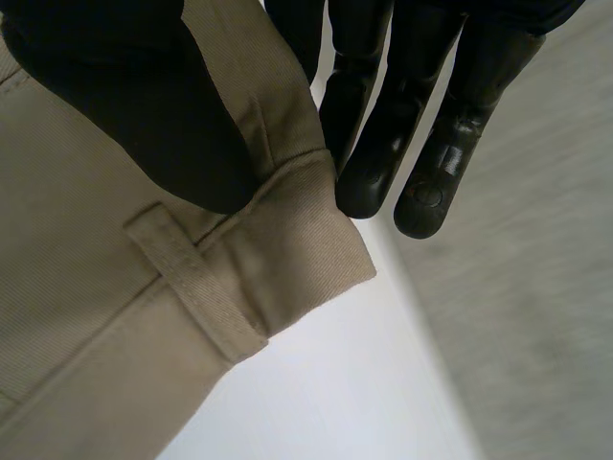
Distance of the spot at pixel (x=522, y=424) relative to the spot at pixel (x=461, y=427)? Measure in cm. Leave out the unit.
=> 8.8
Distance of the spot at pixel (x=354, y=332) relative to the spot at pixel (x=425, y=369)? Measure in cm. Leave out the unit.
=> 20.5
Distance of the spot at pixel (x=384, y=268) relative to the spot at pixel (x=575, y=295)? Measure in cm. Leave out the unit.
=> 25.8
